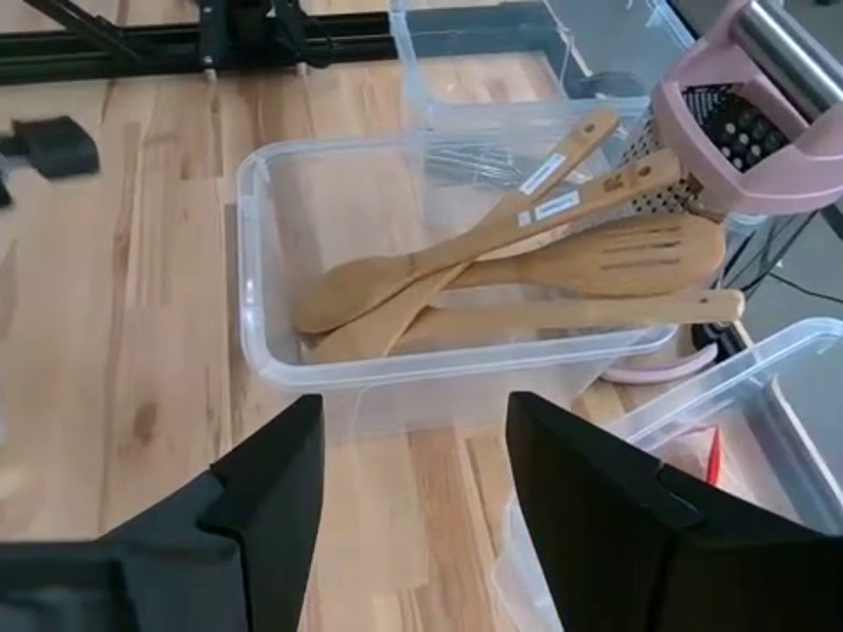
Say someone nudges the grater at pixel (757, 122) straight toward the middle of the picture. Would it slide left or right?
left
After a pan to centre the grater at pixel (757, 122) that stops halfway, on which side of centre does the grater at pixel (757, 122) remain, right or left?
right
